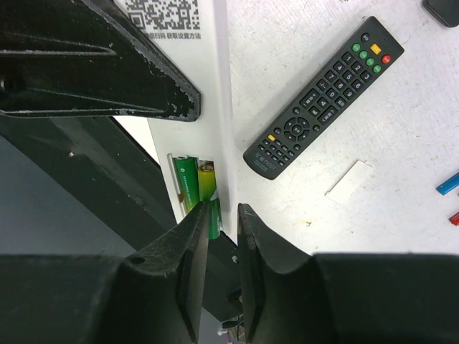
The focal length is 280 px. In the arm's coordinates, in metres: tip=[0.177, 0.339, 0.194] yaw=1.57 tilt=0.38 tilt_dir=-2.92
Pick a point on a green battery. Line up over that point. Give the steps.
Green battery: at (185, 165)
Spot straight below the gripper: (222, 204)
Gap right in the image ≈ -0.018 m
Gap up in the image ≈ 0.025 m
Image right, in the arm's axes = (cos(yaw), sin(yaw)) = (cos(1.57), sin(1.57)) = (0.001, 1.000)
Image up, in the arm's axes = (-sin(yaw), cos(yaw)) = (-1.000, 0.001)
Move = gap right × image right + gap up × image up = -0.018 × (0.001, 1.000) + 0.025 × (-1.000, 0.001) = (-0.025, -0.018) m
Target = tip + move = (0.177, 0.339) + (-0.025, -0.018) = (0.152, 0.321) m
Length of the move = √((-0.025)² + (-0.018)²) = 0.031 m
Lined up to begin with (within 0.02 m)? 0.031 ≥ 0.02, so no
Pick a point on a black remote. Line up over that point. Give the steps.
Black remote: at (370, 51)
Spot straight below the gripper: (222, 204)
Gap right in the image ≈ 0.121 m
Gap up in the image ≈ 0.062 m
Image right, in the arm's axes = (cos(yaw), sin(yaw)) = (cos(1.57), sin(1.57)) = (0.001, 1.000)
Image up, in the arm's axes = (-sin(yaw), cos(yaw)) = (-1.000, 0.001)
Move = gap right × image right + gap up × image up = 0.121 × (0.001, 1.000) + 0.062 × (-1.000, 0.001) = (-0.062, 0.121) m
Target = tip + move = (0.177, 0.339) + (-0.062, 0.121) = (0.115, 0.460) m
Length of the move = √((-0.062)² + 0.121²) = 0.136 m
Lined up to begin with (within 0.02 m)? 0.136 ≥ 0.02, so no
